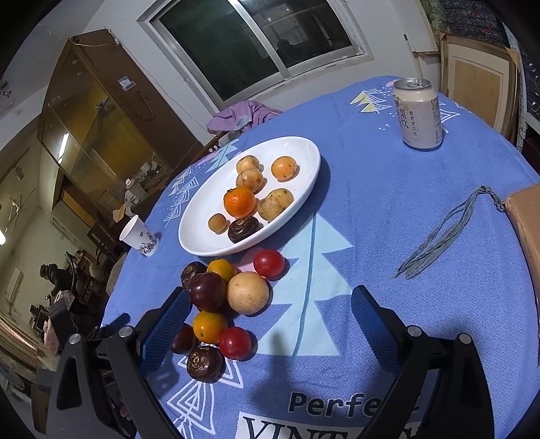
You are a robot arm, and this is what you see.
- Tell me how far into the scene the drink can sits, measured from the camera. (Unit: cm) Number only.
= 17.5
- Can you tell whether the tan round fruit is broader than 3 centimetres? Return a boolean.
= True
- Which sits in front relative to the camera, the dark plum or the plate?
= dark plum
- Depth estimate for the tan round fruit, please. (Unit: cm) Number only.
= 19.1
